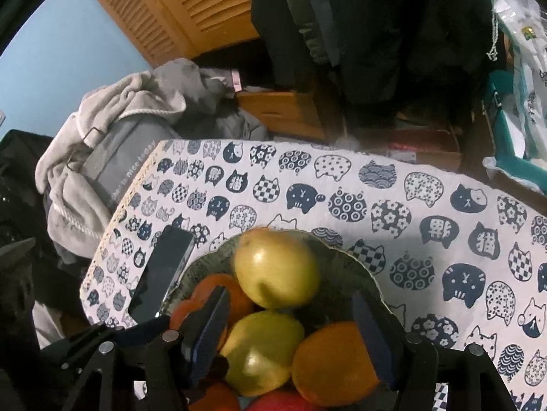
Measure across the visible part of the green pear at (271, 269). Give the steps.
Actual size ≈ 7.4 cm
Edges: (232, 262), (320, 278)
Apparent size = √((320 − 232)² + (278 − 262)²) = 89 px
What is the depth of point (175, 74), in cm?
51.2
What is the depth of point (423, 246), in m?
0.187
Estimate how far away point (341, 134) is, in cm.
74.9
